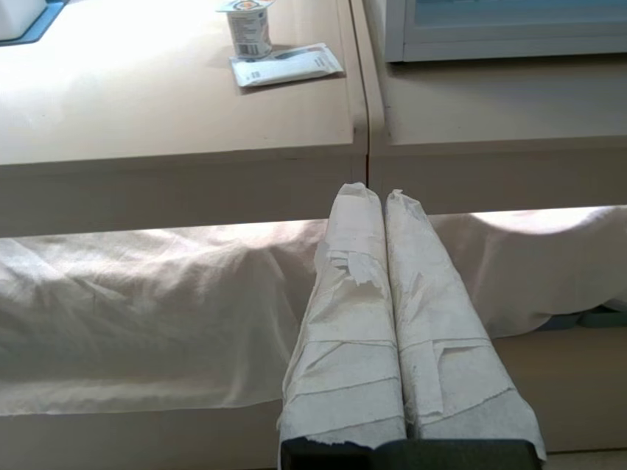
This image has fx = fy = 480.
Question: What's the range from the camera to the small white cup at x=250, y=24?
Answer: 22.3 inches

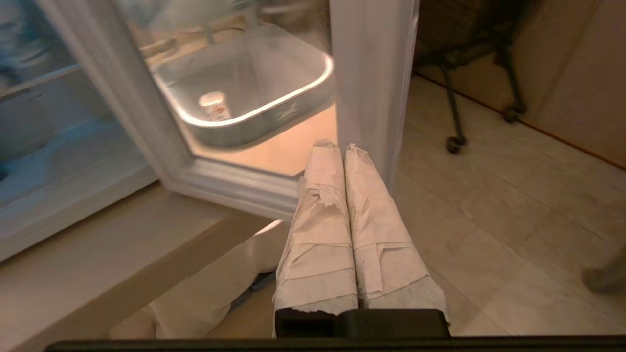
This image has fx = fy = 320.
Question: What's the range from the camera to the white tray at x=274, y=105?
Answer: 23.9 inches

